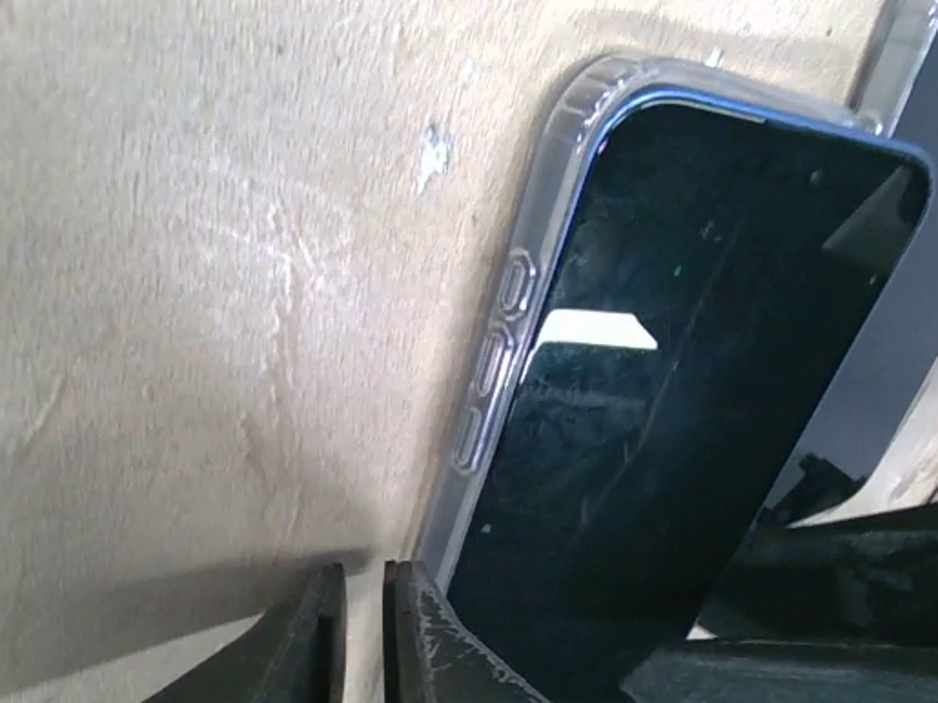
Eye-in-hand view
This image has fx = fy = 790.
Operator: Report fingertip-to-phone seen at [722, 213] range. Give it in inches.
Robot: 3.5
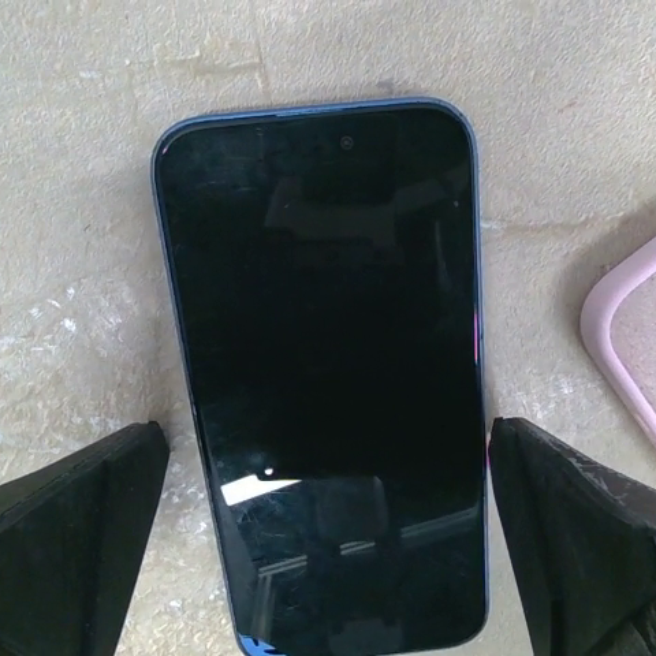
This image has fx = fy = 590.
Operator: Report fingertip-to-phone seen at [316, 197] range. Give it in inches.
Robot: 2.3
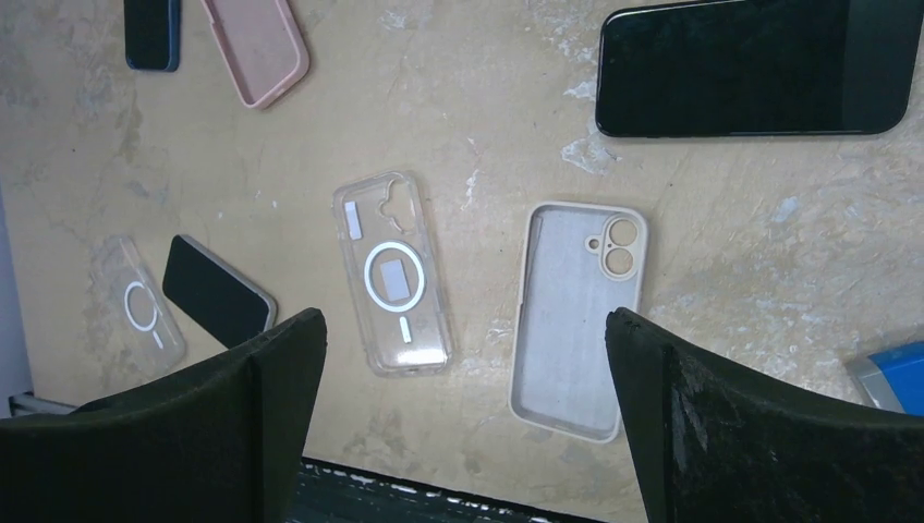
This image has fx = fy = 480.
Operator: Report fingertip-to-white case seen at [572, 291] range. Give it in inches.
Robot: 6.6
